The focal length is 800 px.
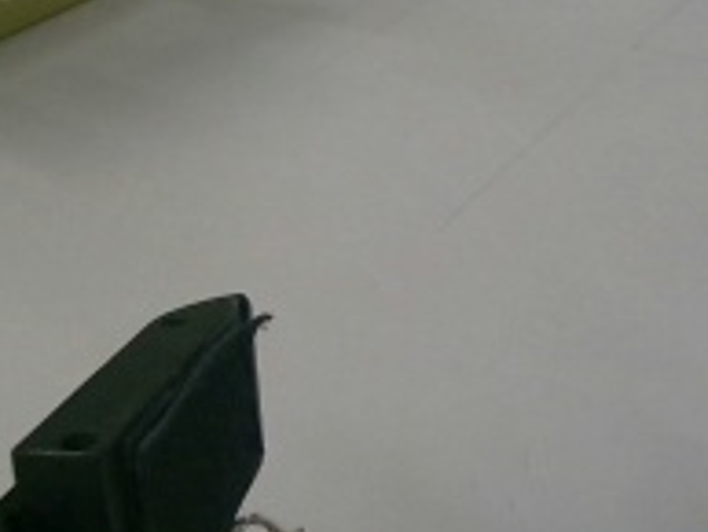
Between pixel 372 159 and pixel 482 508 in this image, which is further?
pixel 372 159

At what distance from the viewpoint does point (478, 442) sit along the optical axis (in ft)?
0.625

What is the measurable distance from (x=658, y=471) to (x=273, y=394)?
103mm

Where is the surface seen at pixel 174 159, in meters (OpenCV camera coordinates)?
(-0.069, -0.041, 0.329)

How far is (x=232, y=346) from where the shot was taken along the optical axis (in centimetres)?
9.1

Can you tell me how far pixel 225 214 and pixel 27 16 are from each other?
0.247 meters

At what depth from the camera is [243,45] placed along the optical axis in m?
0.403

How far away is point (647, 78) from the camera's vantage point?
11.84 inches

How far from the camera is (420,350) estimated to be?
0.219m

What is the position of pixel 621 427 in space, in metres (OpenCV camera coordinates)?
(0.064, 0.039, 0.183)

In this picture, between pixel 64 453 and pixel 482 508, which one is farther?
pixel 482 508

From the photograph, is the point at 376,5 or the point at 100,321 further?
the point at 376,5

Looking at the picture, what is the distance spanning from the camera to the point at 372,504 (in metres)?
0.185

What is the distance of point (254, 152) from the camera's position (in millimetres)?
320

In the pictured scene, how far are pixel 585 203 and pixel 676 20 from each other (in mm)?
134

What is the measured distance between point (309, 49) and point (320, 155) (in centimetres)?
9.6

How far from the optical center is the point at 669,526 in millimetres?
161

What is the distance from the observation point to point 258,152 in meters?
0.319

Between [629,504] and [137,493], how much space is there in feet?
0.425

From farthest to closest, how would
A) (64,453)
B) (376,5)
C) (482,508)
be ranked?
1. (376,5)
2. (482,508)
3. (64,453)

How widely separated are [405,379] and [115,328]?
0.318 ft

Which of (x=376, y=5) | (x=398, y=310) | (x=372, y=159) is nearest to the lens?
(x=398, y=310)

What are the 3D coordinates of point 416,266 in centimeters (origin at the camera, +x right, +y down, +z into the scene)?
(2.0, 0.0, 24.6)
